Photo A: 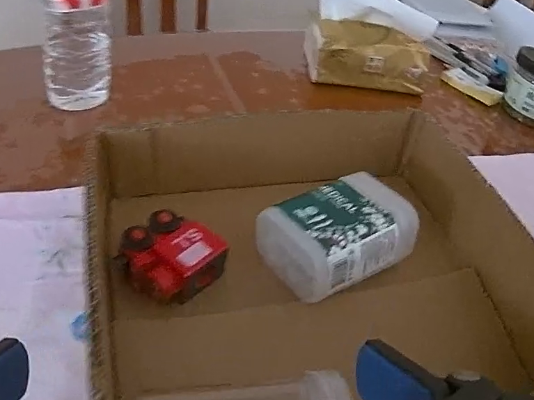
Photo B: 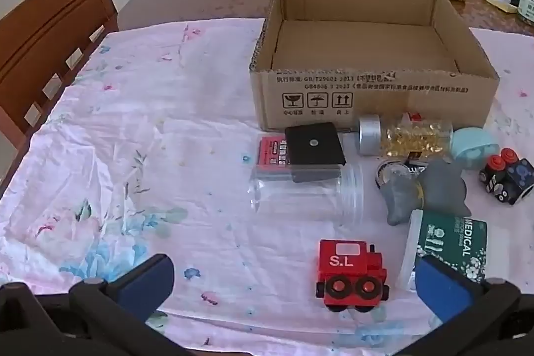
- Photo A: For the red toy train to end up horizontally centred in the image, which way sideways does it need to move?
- right
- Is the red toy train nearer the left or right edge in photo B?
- right
